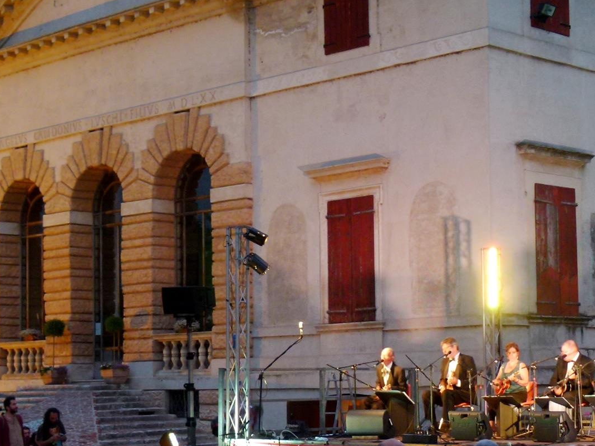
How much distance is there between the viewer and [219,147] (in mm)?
22266

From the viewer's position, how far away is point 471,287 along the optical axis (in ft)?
59.7

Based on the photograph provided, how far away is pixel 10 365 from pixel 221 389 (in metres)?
9.58

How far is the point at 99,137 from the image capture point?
970 inches

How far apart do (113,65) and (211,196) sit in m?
4.10

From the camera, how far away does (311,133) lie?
68.4 ft

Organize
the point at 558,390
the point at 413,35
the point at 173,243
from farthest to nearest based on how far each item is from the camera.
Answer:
the point at 173,243 → the point at 413,35 → the point at 558,390

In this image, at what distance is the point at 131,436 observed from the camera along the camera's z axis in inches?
849

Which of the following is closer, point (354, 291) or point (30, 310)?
point (354, 291)

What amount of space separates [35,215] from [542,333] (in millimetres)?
13193

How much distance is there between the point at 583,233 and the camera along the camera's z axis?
19371 millimetres

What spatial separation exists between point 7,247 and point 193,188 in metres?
5.44

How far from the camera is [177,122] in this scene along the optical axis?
23063 millimetres

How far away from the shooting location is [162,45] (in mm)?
23726

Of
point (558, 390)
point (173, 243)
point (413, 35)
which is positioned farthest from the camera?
point (173, 243)

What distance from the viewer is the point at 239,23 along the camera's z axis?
2228 centimetres

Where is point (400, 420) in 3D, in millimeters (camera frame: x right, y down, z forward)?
(1482, 2846, 17086)

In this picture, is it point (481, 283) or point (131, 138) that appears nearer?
point (481, 283)

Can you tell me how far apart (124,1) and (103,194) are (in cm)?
407

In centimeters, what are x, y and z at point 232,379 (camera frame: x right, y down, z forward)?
(-100, 242, 1849)

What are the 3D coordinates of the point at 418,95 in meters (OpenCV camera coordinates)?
(1.95, -2.05, 19.38)

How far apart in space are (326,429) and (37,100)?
1178 centimetres

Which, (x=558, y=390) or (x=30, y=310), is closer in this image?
(x=558, y=390)
